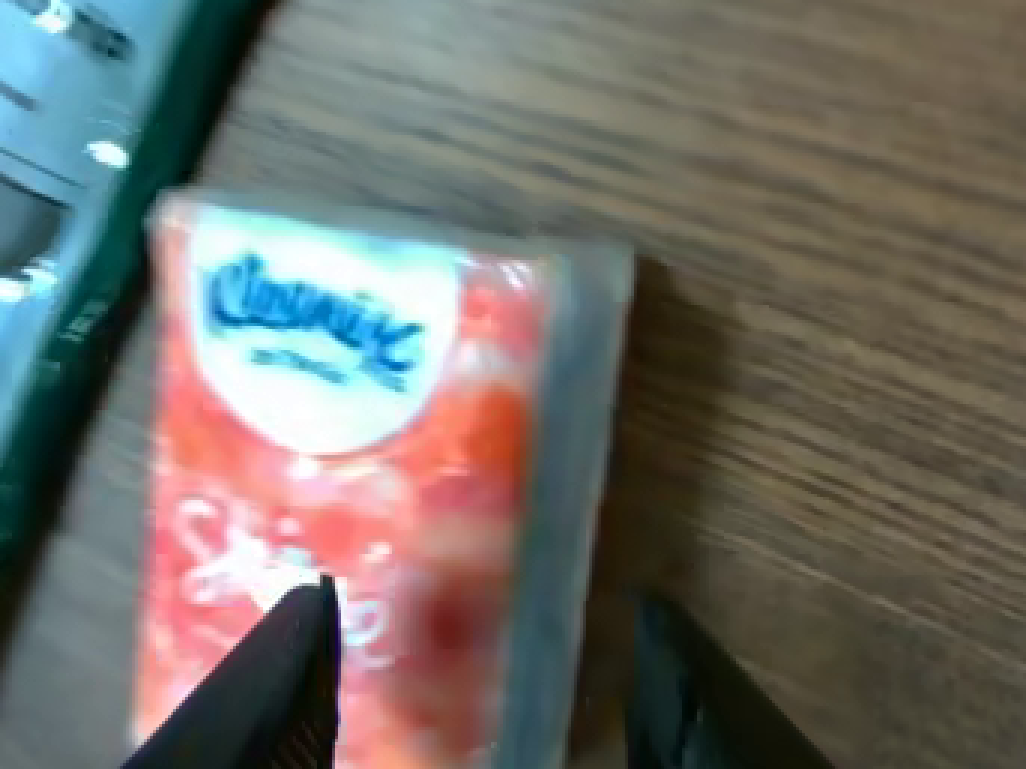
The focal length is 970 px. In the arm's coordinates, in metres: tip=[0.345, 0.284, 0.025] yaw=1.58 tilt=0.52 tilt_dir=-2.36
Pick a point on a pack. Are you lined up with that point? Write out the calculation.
Pack: pixel (357, 429)
Spot straight below the gripper: (519, 590)
Error right in the image ≈ -0.018 m
Error up in the image ≈ 0.016 m
Image right, in the arm's axes = (cos(yaw), sin(yaw)) = (cos(1.58), sin(1.58)) = (-0.009, 1.000)
Image up, in the arm's axes = (-sin(yaw), cos(yaw)) = (-1.000, -0.009)
Move = error right × image right + error up × image up = -0.018 × (-0.009, 1.000) + 0.016 × (-1.000, -0.009) = (-0.016, -0.018) m
New position = tip + move = (0.345, 0.284) + (-0.016, -0.018) = (0.329, 0.266) m
Length of the move = √((-0.016)² + (-0.018)²) = 0.024 m
Lined up (within 0.02 m)? 0.024 ≥ 0.02, so no
